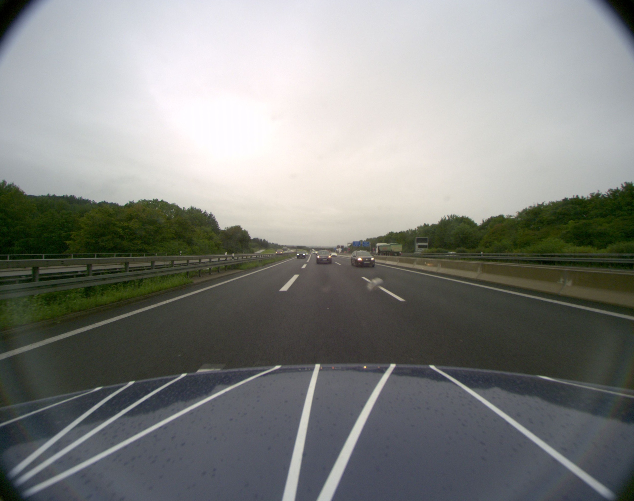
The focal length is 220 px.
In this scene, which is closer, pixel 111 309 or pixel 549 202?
pixel 111 309

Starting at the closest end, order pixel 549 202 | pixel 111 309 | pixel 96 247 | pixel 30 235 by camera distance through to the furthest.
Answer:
pixel 111 309
pixel 96 247
pixel 549 202
pixel 30 235

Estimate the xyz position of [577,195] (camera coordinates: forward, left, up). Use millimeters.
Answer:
(45303, -52768, 11651)

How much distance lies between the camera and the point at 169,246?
1454 inches

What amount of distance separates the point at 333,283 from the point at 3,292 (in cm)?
1027

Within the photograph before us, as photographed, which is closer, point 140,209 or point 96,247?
point 96,247

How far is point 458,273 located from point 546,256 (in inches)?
769

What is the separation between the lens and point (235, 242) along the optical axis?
7034 centimetres

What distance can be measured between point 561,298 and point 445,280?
468 centimetres

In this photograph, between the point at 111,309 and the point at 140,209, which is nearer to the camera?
the point at 111,309

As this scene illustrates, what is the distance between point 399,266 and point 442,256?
26.0m

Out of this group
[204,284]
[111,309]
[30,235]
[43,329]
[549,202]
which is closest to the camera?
[43,329]

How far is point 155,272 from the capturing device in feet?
33.8

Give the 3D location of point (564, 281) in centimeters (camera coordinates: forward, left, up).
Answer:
(677, -747, -87)

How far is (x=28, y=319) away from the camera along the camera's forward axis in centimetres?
509

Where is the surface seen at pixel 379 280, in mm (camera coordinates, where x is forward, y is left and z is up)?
(11605, -3168, -1461)

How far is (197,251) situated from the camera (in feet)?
145

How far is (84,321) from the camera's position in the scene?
6.03 m

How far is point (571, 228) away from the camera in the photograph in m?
38.3

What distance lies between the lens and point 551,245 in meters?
22.6

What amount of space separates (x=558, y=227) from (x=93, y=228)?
7921 centimetres

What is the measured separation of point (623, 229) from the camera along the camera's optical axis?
33.3 metres

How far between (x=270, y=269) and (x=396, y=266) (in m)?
11.9
